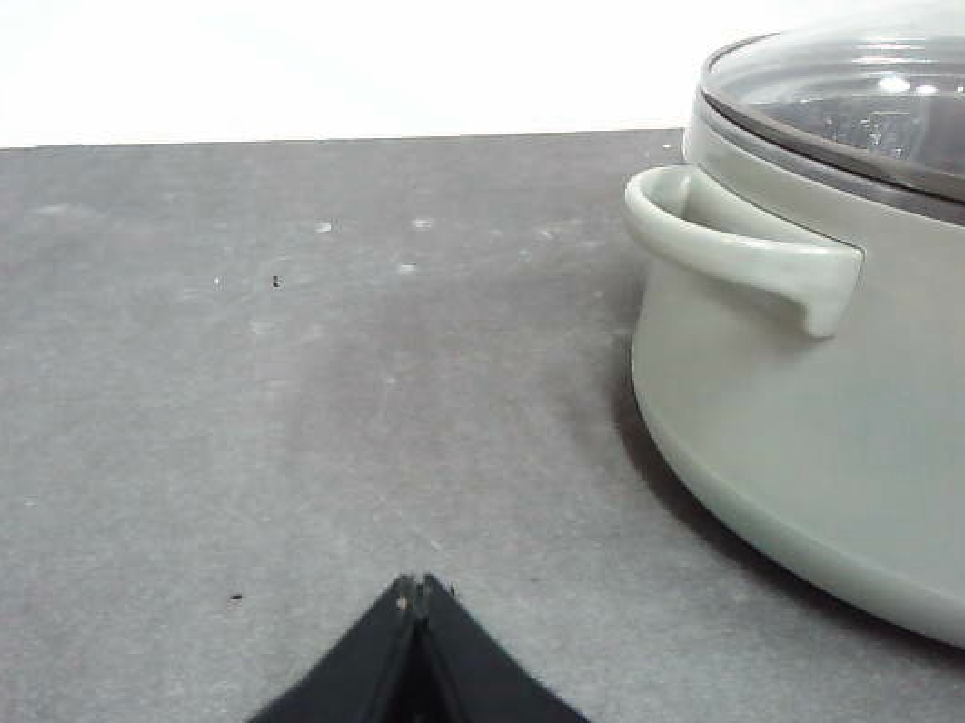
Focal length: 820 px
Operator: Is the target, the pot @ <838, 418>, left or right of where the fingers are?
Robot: Right.
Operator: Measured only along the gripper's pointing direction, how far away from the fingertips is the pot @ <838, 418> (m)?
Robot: 0.108 m.
